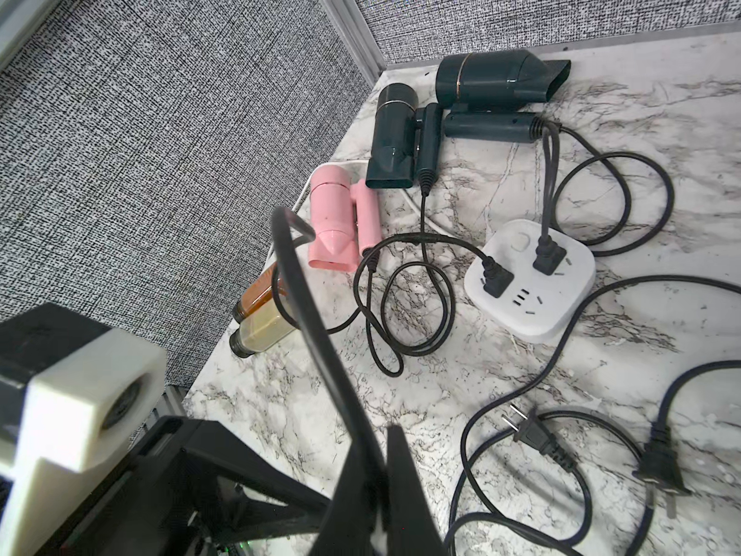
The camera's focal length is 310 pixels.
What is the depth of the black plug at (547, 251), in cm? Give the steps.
Physical size: about 3.2 cm
Endpoints: (535, 269), (555, 242)
Size in the image = sqrt((555 - 535)^2 + (269 - 242)^2) = 34 px
Distance = focal length * physical size / size in the image = 310 * 3.2 / 34 = 29.2 cm
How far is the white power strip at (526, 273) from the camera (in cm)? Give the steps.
Physical size: about 10.1 cm
Endpoints: (485, 245), (575, 308)
Size in the image = sqrt((575 - 485)^2 + (308 - 245)^2) = 110 px
Distance = focal length * physical size / size in the image = 310 * 10.1 / 110 = 28.5 cm
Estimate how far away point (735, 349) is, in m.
0.231
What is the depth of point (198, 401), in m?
0.523
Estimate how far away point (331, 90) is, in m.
0.670
